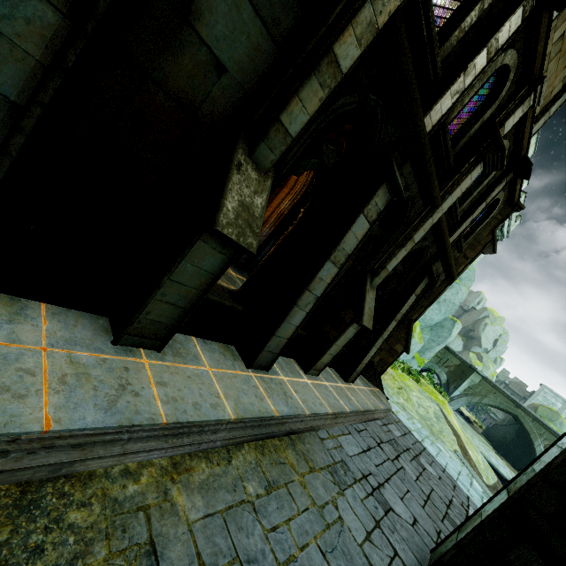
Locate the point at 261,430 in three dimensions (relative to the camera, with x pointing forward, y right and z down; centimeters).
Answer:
(463, -35, 241)

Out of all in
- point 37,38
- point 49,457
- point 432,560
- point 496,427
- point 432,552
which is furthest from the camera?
point 496,427

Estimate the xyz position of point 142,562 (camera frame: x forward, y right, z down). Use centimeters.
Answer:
(230, -114, 227)

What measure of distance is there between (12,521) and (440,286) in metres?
12.6

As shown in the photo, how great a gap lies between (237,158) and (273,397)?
4132 mm

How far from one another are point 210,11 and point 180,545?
5.09 meters

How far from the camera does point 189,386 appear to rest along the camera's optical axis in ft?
12.9

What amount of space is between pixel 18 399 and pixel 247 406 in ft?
9.44

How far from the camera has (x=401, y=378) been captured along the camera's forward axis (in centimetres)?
1773

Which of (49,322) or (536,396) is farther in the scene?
(536,396)

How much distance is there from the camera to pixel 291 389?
6129 millimetres

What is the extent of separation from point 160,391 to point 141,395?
0.93ft

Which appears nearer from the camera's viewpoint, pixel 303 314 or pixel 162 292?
pixel 162 292

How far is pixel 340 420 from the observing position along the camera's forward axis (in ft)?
23.5

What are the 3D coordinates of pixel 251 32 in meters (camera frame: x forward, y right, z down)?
(3.08, -0.34, -2.73)

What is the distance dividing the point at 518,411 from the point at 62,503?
1396 inches

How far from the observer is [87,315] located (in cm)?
370

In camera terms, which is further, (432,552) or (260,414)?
(432,552)

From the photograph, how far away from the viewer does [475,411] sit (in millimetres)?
51125

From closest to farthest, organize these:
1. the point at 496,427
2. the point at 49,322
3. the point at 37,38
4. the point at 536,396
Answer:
the point at 37,38
the point at 49,322
the point at 496,427
the point at 536,396

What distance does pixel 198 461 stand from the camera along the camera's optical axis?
342 cm

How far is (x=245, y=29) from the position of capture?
3.04 metres

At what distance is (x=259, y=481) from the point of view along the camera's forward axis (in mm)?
3834
